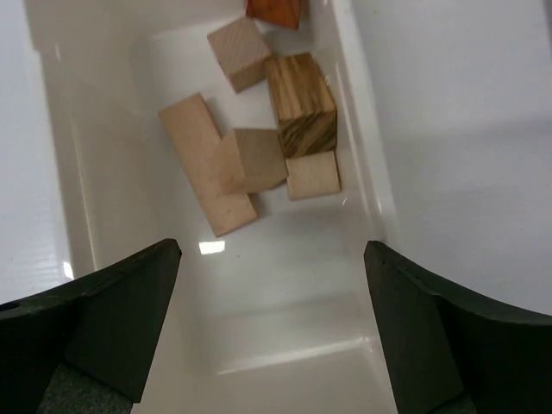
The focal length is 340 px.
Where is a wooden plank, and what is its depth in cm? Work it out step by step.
Pixel: (186, 120)
Edge pixels: (179, 102), (237, 228)
Size in pixels = √((237 - 179)² + (228 - 102)²) = 139 px
True size ≈ 8.8 cm
Depth = focal length × true size / size in pixels = 340 × 8.8 / 139 = 21.5 cm
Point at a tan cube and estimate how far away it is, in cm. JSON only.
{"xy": [250, 163], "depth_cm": 18.9}
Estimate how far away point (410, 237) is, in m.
0.229
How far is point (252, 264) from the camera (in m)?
0.229
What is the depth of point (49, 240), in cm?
23.3
